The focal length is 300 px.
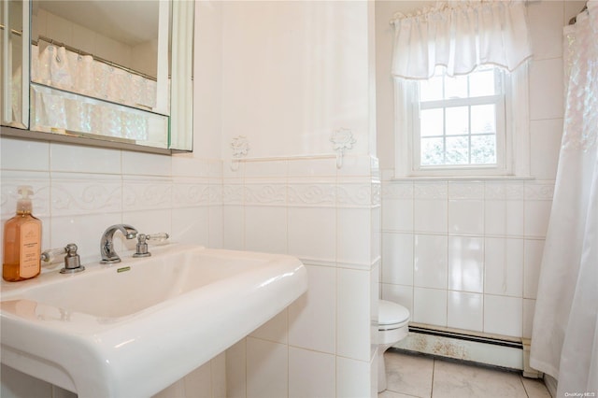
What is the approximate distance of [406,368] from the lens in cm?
191

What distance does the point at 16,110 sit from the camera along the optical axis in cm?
66

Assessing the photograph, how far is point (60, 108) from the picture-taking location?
742mm

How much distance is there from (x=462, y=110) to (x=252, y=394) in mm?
2121

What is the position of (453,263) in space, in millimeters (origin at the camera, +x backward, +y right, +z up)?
(-2033, 1032, -433)

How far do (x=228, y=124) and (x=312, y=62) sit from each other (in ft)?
1.49

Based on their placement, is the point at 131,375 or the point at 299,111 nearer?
the point at 131,375

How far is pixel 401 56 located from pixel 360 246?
1.59 m

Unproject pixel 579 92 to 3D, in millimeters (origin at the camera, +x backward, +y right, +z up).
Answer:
(-1586, 1461, 557)

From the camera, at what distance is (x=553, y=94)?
1824 millimetres

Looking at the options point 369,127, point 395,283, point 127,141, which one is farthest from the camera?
point 395,283

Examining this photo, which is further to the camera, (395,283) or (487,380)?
(395,283)

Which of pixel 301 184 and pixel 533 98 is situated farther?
pixel 533 98

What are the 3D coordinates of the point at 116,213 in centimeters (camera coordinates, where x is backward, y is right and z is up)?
(-93, -56, -4)

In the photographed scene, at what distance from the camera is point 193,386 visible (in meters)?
1.17

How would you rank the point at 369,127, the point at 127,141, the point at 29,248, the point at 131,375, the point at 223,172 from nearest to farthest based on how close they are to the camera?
the point at 131,375 → the point at 29,248 → the point at 127,141 → the point at 369,127 → the point at 223,172

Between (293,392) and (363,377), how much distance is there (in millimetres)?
306

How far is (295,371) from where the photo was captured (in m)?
1.21

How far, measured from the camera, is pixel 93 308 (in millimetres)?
733

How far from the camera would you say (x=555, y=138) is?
1822 millimetres

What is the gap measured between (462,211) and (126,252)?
1.93 metres

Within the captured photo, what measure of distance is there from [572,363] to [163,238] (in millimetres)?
1858

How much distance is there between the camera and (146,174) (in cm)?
103
